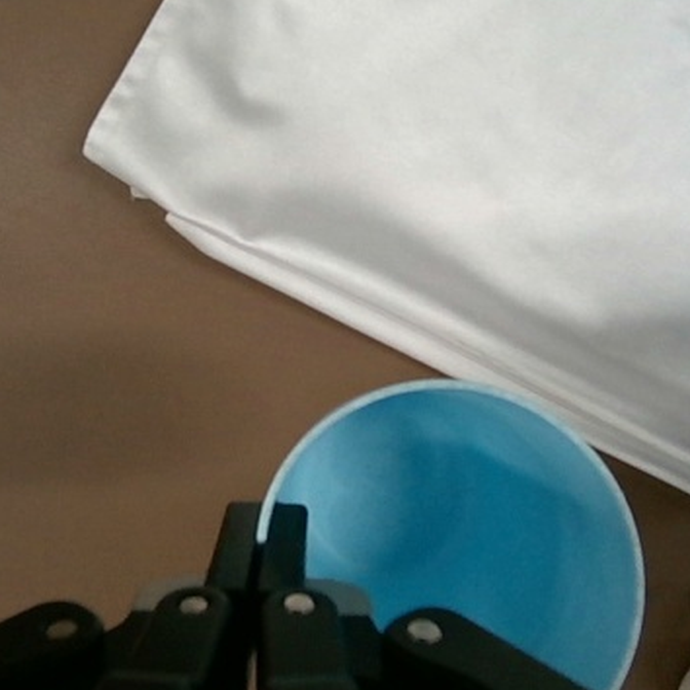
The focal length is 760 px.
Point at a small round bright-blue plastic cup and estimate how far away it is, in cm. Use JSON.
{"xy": [451, 498], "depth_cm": 20.7}
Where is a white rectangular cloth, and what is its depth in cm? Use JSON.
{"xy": [546, 90], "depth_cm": 37.4}
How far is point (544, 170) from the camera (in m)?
0.38
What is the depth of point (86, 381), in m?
0.39
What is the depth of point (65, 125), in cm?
37.3
